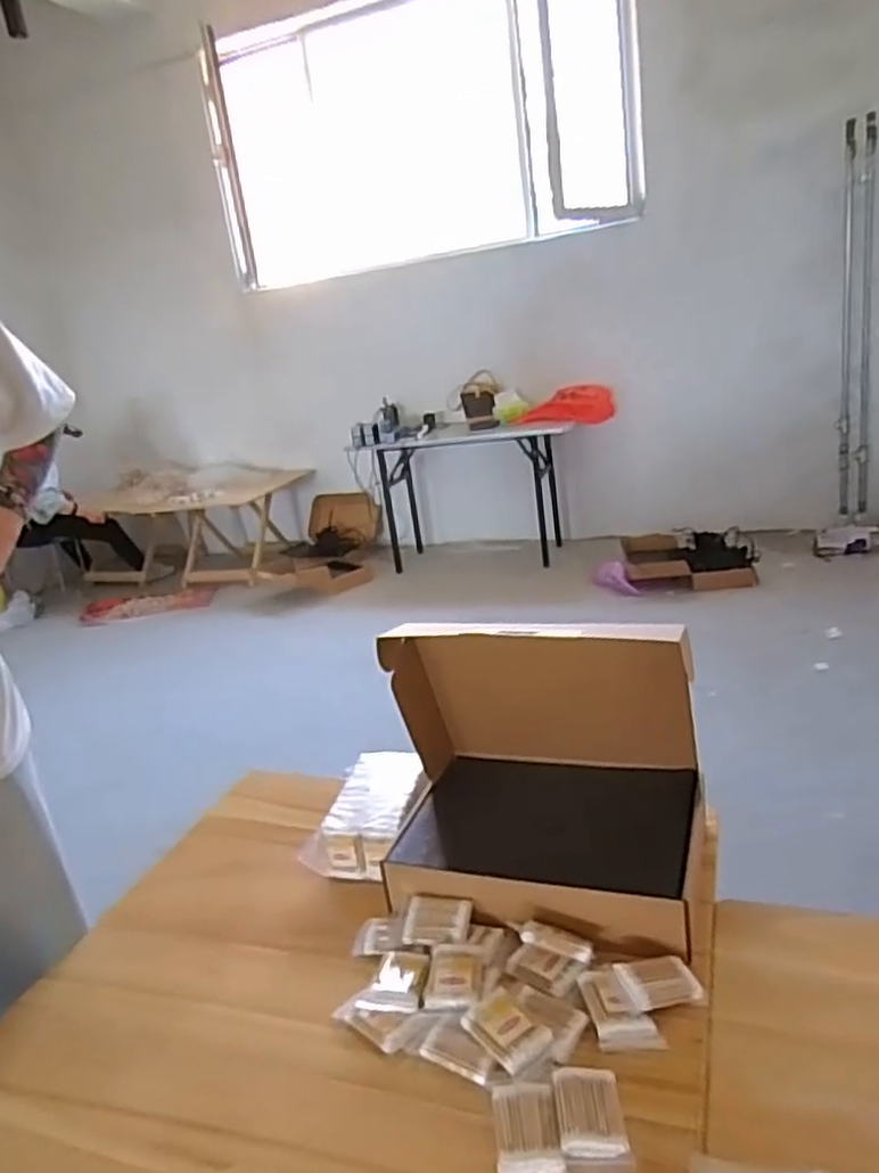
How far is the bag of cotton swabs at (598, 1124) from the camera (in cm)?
68.4
